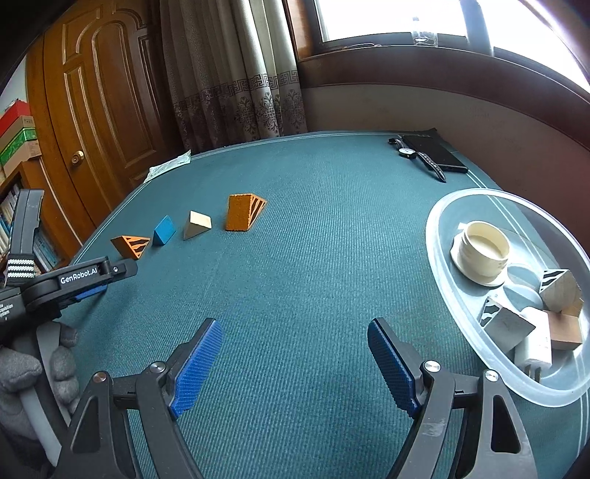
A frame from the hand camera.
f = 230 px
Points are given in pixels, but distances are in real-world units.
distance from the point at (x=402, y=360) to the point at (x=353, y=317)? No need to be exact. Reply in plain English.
Straight line: 7cm.

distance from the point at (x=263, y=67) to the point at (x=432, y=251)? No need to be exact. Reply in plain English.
Straight line: 73cm.

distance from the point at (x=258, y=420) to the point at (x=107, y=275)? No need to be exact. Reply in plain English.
Straight line: 15cm.

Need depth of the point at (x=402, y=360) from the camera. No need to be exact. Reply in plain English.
Estimated at 8cm.

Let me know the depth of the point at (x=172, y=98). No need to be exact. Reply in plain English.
The point at (x=172, y=98) sits about 70cm away.

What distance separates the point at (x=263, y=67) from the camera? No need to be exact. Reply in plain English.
Roughly 52cm.

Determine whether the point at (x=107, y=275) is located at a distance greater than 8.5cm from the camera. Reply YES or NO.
YES

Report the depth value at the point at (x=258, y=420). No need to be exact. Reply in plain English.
Approximately 11cm.

